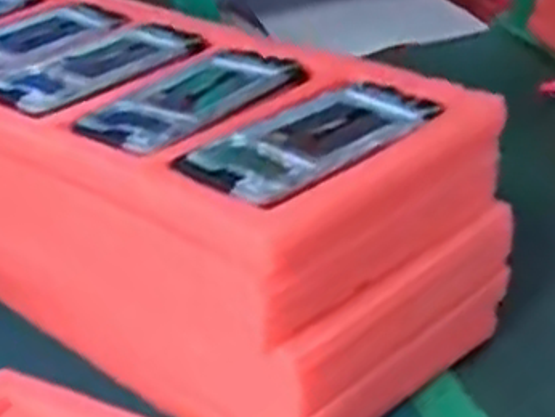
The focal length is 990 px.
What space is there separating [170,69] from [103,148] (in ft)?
0.382

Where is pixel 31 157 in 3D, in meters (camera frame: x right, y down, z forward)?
(-0.166, -0.034, 0.660)

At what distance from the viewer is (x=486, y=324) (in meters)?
0.669

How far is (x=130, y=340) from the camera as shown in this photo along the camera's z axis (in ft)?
2.210

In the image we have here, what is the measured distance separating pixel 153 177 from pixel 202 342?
11.2 centimetres

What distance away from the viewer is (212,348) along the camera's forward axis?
60.9cm

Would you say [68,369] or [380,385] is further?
[68,369]

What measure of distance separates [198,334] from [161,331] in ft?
0.125

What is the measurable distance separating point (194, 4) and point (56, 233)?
330 millimetres

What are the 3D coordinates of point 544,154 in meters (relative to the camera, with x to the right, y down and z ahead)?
(0.282, -0.057, 1.060)

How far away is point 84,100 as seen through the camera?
2.182 ft

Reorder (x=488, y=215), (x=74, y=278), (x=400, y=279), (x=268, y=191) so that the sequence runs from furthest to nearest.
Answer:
(x=74, y=278) → (x=488, y=215) → (x=400, y=279) → (x=268, y=191)

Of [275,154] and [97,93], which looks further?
[97,93]

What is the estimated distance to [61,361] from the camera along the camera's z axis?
72.2 centimetres

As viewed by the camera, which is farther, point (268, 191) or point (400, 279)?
point (400, 279)

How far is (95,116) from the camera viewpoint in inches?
24.77

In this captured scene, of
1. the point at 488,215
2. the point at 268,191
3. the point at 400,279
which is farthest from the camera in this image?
the point at 488,215

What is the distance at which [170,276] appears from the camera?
0.623m

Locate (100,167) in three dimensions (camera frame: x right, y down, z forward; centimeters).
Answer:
(-11.2, -2.6, 62.2)

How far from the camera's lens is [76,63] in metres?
0.727

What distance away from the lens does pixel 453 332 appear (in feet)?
2.098

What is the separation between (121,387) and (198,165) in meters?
0.216

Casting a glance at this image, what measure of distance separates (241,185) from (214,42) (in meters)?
0.233
